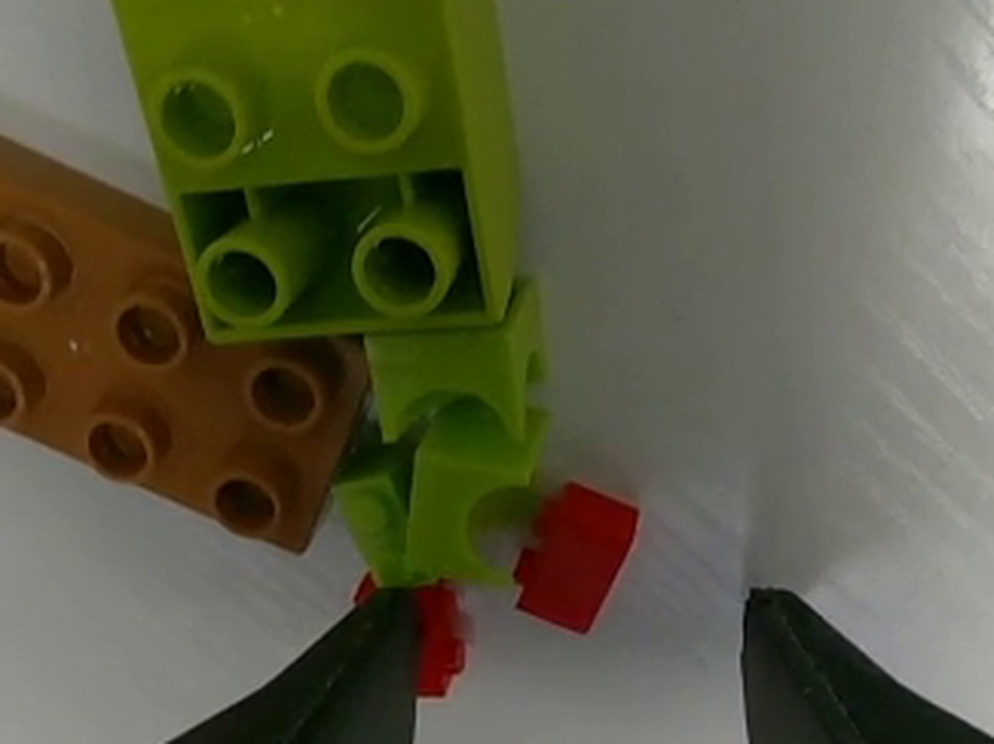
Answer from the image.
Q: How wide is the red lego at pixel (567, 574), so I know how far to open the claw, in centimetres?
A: 1.0 cm.
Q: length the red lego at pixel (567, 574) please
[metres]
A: 0.017 m.
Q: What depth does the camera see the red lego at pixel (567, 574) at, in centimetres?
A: 14.8 cm.
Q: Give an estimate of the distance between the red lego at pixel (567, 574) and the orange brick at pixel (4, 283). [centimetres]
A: 7.3 cm.
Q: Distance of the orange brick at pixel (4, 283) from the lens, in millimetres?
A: 134 mm.
